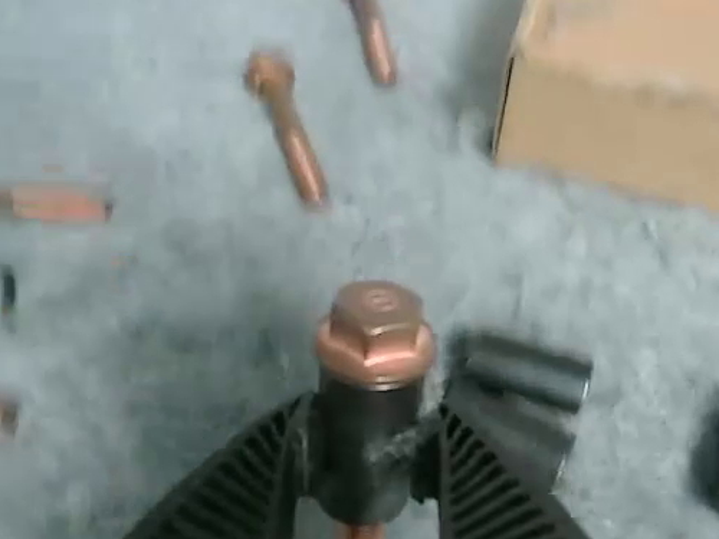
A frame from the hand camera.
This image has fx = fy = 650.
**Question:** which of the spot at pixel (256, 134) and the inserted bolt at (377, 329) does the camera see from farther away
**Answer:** The more distant is the spot at pixel (256, 134).

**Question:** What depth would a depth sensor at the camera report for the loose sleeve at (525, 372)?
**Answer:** That's 17.1 cm.

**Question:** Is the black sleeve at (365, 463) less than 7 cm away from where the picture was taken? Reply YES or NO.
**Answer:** NO

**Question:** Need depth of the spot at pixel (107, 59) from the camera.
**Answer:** It's roughly 27.9 cm from the lens.

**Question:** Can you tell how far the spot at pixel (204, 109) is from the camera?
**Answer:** Approximately 25.7 cm.

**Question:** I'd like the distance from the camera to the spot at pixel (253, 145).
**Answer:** 24.5 cm or so.

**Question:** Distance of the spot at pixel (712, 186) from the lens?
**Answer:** Roughly 20.9 cm.

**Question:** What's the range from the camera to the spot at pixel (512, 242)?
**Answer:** Somewhere near 21.4 cm.

